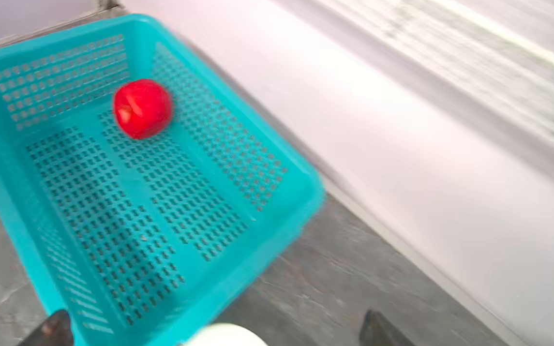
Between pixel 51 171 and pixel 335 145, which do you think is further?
pixel 335 145

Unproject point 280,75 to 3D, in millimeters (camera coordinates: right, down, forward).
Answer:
(2, -130, 464)

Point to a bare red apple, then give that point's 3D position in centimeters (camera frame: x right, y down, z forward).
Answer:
(142, 108), at (-17.1, -7.7, 38.6)

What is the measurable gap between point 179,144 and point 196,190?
7.4 cm

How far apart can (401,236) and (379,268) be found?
61mm

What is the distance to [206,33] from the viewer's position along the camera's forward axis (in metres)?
0.500

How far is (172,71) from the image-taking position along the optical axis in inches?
16.07

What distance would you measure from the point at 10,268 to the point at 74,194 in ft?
0.314

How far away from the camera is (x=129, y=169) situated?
39.5 cm

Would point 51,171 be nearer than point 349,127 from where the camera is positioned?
Yes

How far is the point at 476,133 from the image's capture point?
37.3cm

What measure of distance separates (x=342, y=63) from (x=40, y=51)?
1.186 ft

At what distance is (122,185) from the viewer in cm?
37.9

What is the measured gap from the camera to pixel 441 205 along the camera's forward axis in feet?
1.420

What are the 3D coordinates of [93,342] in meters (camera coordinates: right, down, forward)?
(-0.132, 0.114, 0.221)

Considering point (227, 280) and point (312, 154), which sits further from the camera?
point (312, 154)

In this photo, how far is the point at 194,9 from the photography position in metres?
0.490

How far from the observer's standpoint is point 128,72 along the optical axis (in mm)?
446
